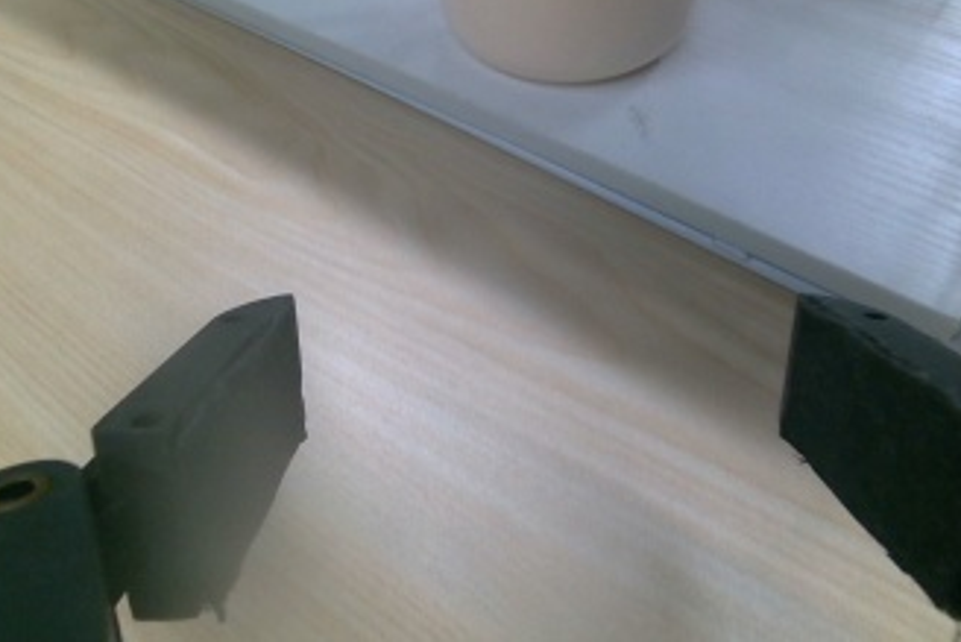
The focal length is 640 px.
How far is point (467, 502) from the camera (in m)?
0.144
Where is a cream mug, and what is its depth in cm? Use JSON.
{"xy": [566, 7], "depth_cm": 17.8}
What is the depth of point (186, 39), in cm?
25.2
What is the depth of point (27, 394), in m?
0.163
